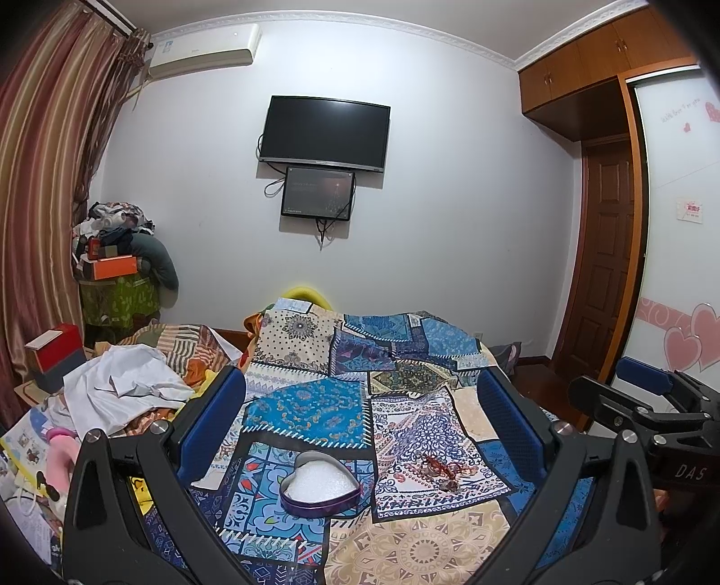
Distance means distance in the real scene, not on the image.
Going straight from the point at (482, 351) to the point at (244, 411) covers 0.812 meters.
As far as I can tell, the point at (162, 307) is 1.566 meters from the camera.
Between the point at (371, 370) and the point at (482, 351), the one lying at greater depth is the point at (482, 351).
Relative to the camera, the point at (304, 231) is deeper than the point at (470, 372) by 0.826 meters.
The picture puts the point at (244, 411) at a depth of 0.422 meters.
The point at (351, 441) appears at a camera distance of 0.419 meters.
